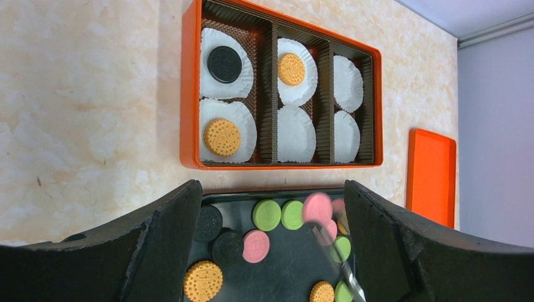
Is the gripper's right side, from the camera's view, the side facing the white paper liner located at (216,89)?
No
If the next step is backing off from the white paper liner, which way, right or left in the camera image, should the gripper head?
Right
